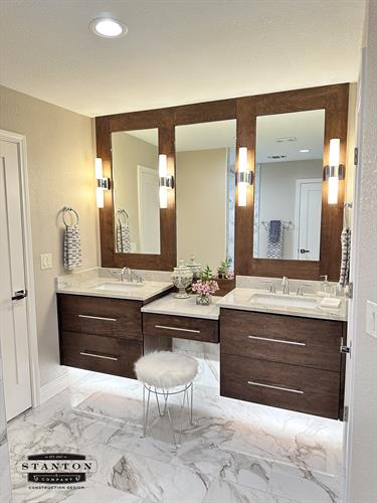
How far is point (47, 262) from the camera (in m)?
2.81
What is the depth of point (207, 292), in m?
2.69
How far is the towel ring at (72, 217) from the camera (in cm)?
300.0
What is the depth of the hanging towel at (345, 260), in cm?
207.8
